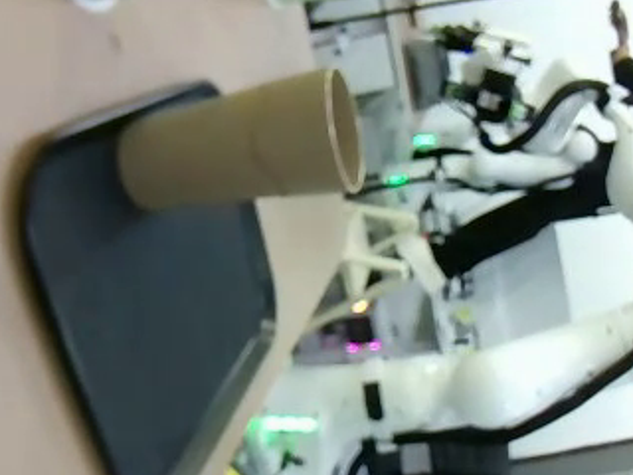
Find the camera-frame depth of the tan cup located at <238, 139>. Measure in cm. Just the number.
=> 45.5
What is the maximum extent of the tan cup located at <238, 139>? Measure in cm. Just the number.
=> 17.3
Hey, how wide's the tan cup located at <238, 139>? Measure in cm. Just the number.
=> 7.2
